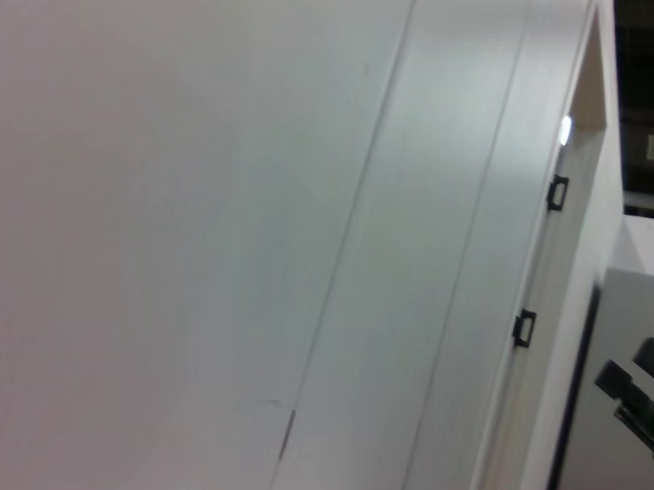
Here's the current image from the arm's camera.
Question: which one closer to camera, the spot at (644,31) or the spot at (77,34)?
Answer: The spot at (77,34)

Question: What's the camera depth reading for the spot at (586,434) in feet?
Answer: 5.4 ft

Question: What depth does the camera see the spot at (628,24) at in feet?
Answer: 9.9 ft

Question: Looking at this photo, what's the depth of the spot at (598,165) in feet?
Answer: 4.1 ft

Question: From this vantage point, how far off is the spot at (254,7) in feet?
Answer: 1.1 ft

